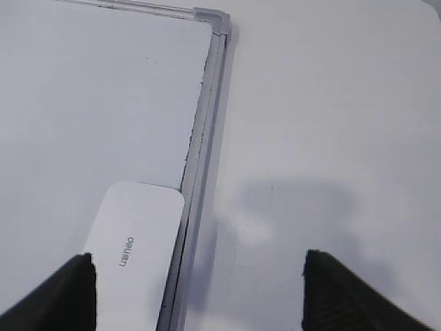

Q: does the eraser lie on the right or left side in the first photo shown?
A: Left.
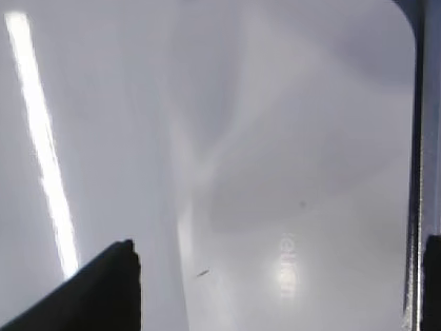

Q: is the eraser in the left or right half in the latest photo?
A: Right.
